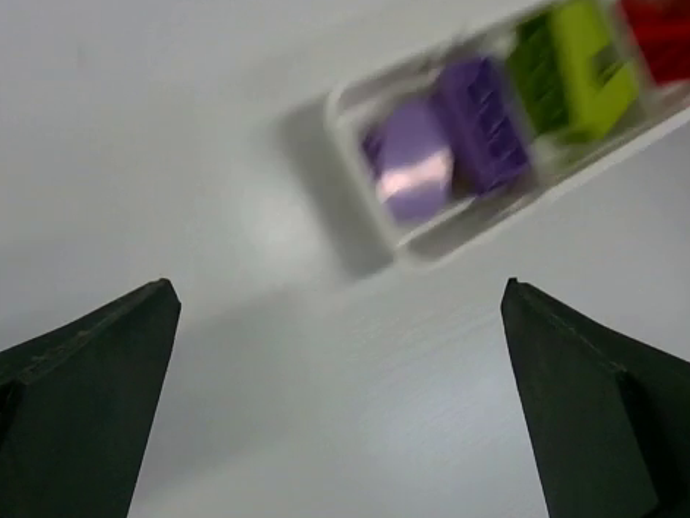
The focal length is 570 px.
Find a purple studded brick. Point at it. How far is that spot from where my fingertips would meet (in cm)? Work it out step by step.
Where the fingertips would meet: at (337, 293), depth ≈ 14.9 cm
Purple studded brick: at (472, 100), depth ≈ 27.9 cm
Ahead = object depth − fingertip depth = 27.9 − 14.9 = 13.0 cm
Right of the fingertips ≈ 6.0 cm
Down from the fingertips ≈ -7.8 cm
Total distance = √(ahead² + right² + down²) = √(13.0² + 6.0² + (-7.8)²) = 16.3 cm
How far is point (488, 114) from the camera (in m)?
0.281
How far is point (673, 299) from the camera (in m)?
0.370
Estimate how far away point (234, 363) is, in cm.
29.1
